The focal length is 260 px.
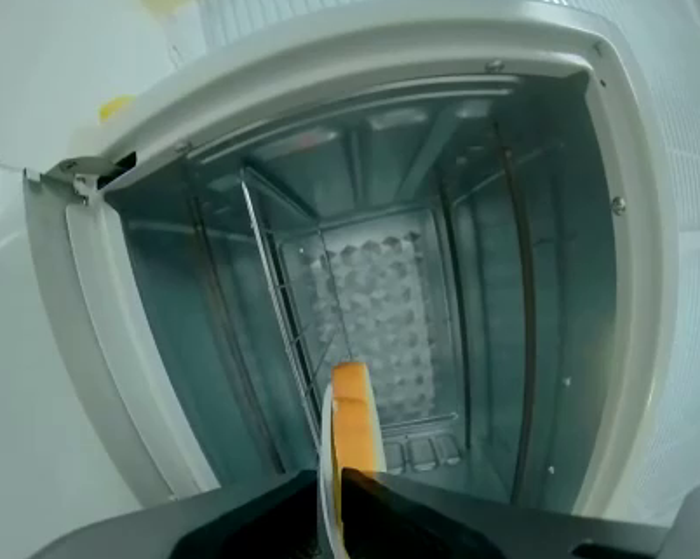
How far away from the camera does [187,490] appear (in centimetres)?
10.4

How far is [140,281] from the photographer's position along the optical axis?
4.37 inches

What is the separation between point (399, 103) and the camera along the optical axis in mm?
98

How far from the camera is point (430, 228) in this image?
30.1 cm

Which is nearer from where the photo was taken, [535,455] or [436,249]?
[535,455]

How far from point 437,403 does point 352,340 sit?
0.473ft

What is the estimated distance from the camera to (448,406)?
1.028ft

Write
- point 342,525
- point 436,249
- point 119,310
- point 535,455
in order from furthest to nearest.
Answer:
point 436,249 → point 535,455 → point 119,310 → point 342,525

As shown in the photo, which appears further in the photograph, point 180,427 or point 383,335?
point 383,335

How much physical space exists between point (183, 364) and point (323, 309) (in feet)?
0.68

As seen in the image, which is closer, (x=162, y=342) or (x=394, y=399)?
(x=162, y=342)

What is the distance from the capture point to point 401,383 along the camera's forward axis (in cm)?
32.6

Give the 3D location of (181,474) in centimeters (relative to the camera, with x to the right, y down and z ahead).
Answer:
(-9.6, 10.7, 10.4)

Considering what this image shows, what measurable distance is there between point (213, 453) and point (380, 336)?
24.0cm

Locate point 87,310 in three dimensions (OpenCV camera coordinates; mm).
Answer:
(-130, 8, 96)

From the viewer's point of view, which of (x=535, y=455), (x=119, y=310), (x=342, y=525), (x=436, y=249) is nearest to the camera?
(x=342, y=525)

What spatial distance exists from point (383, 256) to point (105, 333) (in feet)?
0.90

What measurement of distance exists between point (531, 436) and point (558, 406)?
3.6 centimetres

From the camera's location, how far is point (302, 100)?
0.304ft

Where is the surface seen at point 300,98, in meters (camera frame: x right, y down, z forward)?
(-0.017, -0.068, 0.092)

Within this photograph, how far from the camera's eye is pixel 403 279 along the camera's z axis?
31.6 centimetres

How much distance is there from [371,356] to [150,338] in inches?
10.42

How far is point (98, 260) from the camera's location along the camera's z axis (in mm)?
95
